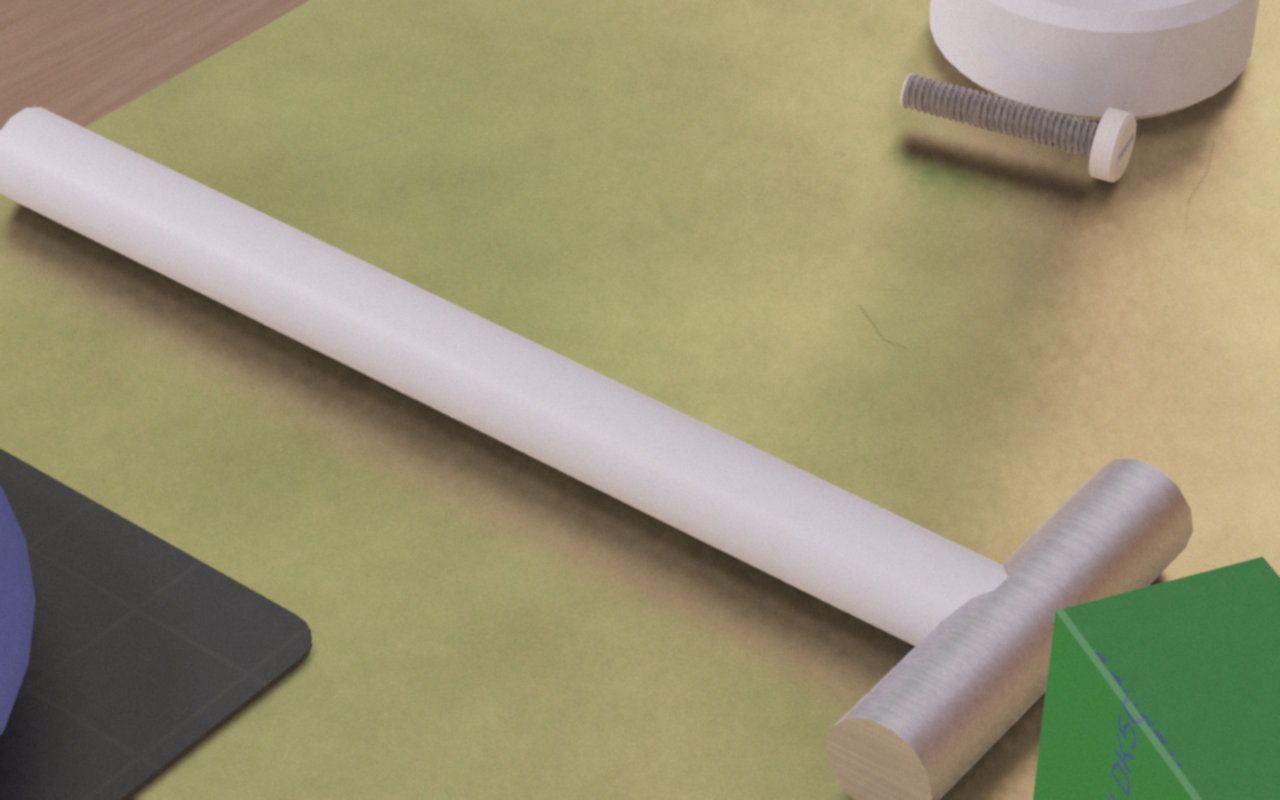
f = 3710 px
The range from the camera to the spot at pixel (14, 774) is 0.800m.
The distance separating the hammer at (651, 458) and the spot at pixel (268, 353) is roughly 0.117m.
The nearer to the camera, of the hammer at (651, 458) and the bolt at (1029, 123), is the hammer.
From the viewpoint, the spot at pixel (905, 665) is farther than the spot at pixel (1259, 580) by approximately 0.208m.
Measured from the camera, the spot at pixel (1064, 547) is 0.828m away.
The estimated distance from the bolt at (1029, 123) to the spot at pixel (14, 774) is 0.340m.
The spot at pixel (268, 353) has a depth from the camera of 0.920m.
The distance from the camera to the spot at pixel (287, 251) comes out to 0.911m.
